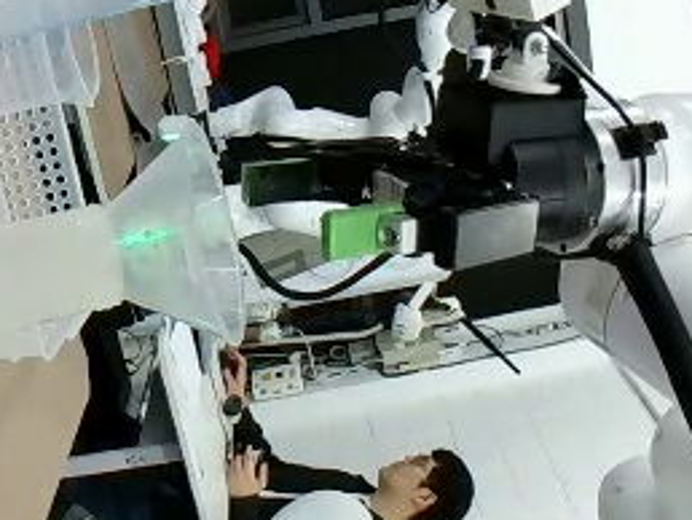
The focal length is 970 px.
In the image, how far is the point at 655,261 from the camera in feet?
1.77

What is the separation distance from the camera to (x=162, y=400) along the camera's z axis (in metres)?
2.28

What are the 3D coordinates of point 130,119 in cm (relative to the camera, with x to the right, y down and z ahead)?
(-48.8, -32.4, 216.2)

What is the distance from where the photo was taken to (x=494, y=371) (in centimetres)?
489.4

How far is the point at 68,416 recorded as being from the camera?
86.2 centimetres

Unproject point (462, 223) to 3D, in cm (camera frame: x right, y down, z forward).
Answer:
(5.3, -1.6, 43.6)

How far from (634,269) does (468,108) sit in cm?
12.9

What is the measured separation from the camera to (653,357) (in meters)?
0.56

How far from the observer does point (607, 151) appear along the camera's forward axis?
1.665ft

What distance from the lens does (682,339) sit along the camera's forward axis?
51.0 centimetres

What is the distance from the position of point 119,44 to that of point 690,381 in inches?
72.98

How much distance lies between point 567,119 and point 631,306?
4.98 inches

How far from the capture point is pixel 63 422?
2.744 feet

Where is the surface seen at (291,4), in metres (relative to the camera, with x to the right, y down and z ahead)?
(-0.233, -1.139, 4.213)

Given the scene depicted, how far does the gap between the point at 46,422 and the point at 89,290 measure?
430 millimetres

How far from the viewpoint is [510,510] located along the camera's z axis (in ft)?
12.91
